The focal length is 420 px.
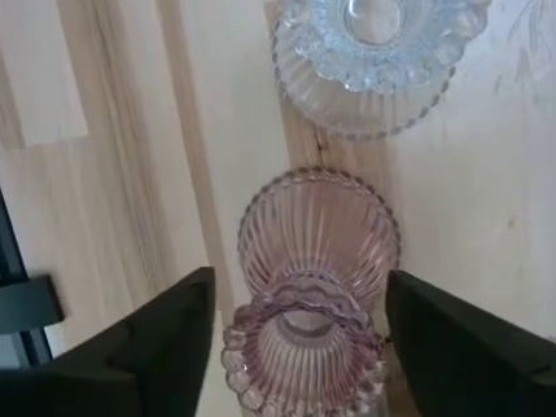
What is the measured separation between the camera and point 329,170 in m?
0.173

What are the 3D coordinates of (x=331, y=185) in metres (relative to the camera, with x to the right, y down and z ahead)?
(0.020, -0.009, 0.164)

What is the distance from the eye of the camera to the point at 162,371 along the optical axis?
0.216 feet

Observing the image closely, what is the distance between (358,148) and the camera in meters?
0.171

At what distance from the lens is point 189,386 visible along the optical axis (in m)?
0.082

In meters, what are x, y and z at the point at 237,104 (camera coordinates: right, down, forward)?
(-0.017, -0.043, 0.173)

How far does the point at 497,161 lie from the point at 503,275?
47 millimetres

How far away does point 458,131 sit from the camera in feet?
0.539

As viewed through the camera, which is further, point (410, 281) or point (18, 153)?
point (18, 153)

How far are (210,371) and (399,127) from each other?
0.143 meters

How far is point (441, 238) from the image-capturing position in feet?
0.572

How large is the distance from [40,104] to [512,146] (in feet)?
0.655

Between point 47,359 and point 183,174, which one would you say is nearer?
point 183,174

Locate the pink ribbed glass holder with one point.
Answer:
(310, 302)

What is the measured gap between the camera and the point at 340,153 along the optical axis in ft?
0.566

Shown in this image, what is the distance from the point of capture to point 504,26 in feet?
0.507

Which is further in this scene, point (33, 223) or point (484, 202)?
point (33, 223)

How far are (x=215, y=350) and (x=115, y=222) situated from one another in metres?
0.078
